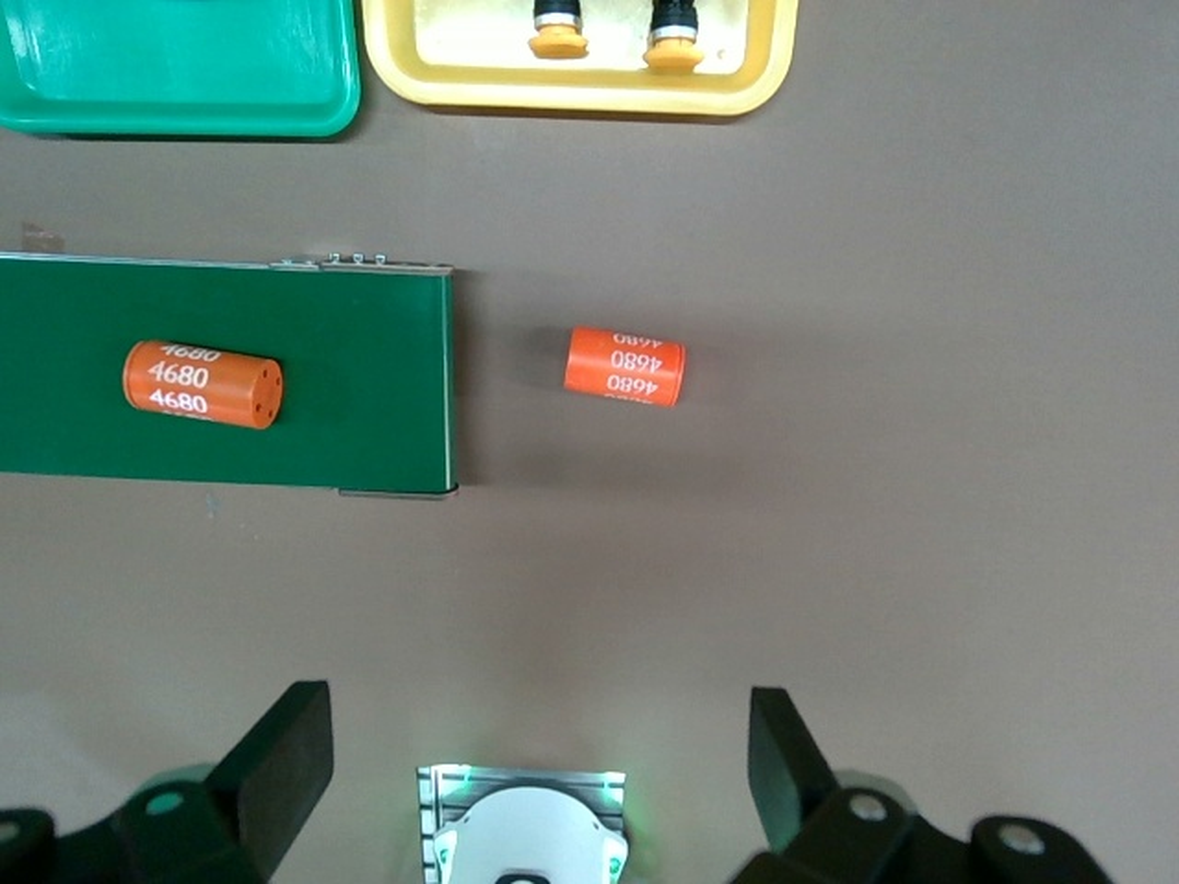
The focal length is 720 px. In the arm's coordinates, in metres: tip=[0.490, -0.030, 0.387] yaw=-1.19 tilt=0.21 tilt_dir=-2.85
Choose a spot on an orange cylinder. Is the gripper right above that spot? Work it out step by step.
Orange cylinder: at (170, 378)
Where the gripper would land: (582, 370)
Error right in the picture ≈ -0.259 m
Error up in the picture ≈ 0.009 m
Picture right, in the arm's axes = (cos(yaw), sin(yaw)) = (cos(-1.19), sin(-1.19)) = (0.372, -0.928)
Picture up, in the arm's axes = (-sin(yaw), cos(yaw)) = (0.928, 0.372)
Move = error right * picture right + error up * picture up = -0.259 * (0.372, -0.928) + 0.009 * (0.928, 0.372) = (-0.088, 0.244) m
Target = tip + move = (0.490, -0.030) + (-0.088, 0.244) = (0.402, 0.214) m
Distance to move = sqrt((-0.088)^2 + 0.244^2) = 0.259 m
Lined up (within 0.02 m)? 0.259 >= 0.02, so no
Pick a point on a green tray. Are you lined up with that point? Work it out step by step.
Green tray: at (358, 332)
Where the gripper would land: (582, 370)
Error right in the picture ≈ -0.144 m
Error up in the picture ≈ 0.033 m
Picture right, in the arm's axes = (cos(yaw), sin(yaw)) = (cos(-1.19), sin(-1.19)) = (0.372, -0.928)
Picture up, in the arm's axes = (-sin(yaw), cos(yaw)) = (0.928, 0.372)
Move = error right * picture right + error up * picture up = -0.144 * (0.372, -0.928) + 0.033 * (0.928, 0.372) = (-0.023, 0.146) m
Target = tip + move = (0.490, -0.030) + (-0.023, 0.146) = (0.467, 0.116) m
Distance to move = sqrt((-0.023)^2 + 0.146^2) = 0.148 m
Lined up (within 0.02 m)? 0.148 >= 0.02, so no
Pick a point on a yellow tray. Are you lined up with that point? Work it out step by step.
Yellow tray: at (461, 54)
Where the gripper would land: (582, 370)
Error right in the picture ≈ -0.078 m
Error up in the picture ≈ 0.206 m
Picture right, in the arm's axes = (cos(yaw), sin(yaw)) = (cos(-1.19), sin(-1.19)) = (0.372, -0.928)
Picture up, in the arm's axes = (-sin(yaw), cos(yaw)) = (0.928, 0.372)
Move = error right * picture right + error up * picture up = -0.078 * (0.372, -0.928) + 0.206 * (0.928, 0.372) = (0.162, 0.149) m
Target = tip + move = (0.490, -0.030) + (0.162, 0.149) = (0.652, 0.119) m
Distance to move = sqrt(0.162^2 + 0.149^2) = 0.220 m
Lined up (within 0.02 m)? 0.220 >= 0.02, so no
